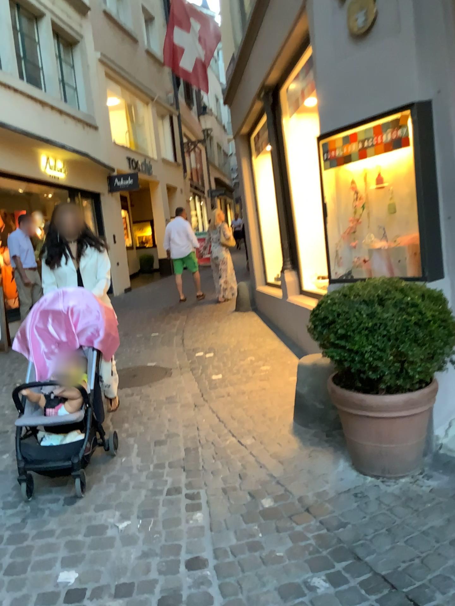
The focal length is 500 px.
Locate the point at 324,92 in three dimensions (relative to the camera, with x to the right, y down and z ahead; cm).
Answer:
(63, -132, 325)

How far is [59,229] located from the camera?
142 inches

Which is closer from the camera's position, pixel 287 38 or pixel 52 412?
pixel 52 412

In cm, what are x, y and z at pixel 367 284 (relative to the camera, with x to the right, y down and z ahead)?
(75, -7, 269)

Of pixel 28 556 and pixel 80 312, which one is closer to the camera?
pixel 28 556

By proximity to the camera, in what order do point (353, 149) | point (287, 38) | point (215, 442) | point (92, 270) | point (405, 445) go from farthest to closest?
point (287, 38), point (92, 270), point (215, 442), point (353, 149), point (405, 445)

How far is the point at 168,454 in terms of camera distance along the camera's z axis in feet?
10.3

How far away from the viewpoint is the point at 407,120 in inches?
110

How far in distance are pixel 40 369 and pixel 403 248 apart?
2.30 metres

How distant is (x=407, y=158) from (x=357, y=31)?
83 cm

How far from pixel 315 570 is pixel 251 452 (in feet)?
3.70

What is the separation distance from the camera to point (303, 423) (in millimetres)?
3320

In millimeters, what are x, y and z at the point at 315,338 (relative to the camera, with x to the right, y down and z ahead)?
(472, 224, 2678)

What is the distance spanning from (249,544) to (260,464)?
746 millimetres

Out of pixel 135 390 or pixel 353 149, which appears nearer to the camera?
pixel 353 149

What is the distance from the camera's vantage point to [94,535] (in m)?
2.34

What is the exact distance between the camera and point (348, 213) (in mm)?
3363

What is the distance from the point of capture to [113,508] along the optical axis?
255 centimetres

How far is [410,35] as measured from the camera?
8.93ft

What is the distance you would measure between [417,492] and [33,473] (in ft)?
6.72

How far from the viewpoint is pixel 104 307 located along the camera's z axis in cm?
328

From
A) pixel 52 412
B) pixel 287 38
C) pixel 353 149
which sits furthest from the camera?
pixel 287 38

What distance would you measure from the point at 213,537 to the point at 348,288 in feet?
4.61
